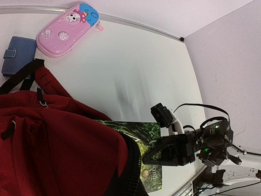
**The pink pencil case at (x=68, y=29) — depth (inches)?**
About 12.7 in

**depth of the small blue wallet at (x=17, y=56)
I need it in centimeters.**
About 25.2 cm

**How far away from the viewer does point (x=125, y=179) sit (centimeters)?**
About 6.8 cm

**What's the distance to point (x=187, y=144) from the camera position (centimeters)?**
About 24.8 cm

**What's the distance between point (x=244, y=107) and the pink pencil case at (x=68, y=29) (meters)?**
About 0.819 m

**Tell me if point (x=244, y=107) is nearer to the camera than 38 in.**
Yep

